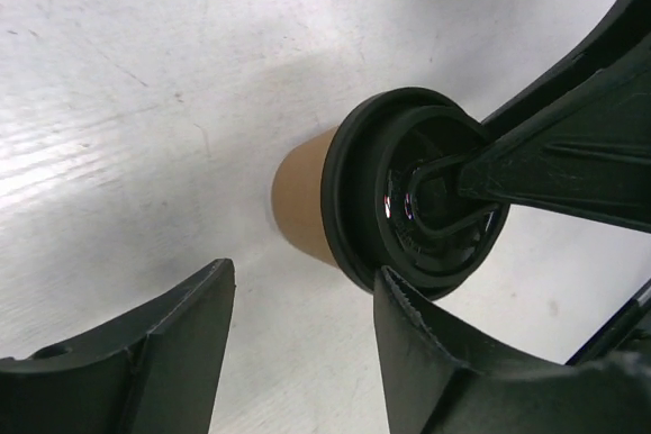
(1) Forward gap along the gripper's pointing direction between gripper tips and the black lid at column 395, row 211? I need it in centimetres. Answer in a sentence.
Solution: Moving straight along its axis, the tool tip reaches the level of the black lid at column 395, row 211 after 2.5 cm.
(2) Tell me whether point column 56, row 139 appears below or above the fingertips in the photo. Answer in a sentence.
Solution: In the photo, point column 56, row 139 is above the fingertips.
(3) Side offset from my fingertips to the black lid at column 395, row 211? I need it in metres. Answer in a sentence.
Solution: Laterally, the black lid at column 395, row 211 lies away from the gripper tips by 0.033 m to the right.
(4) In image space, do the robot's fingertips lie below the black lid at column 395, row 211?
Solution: Yes.
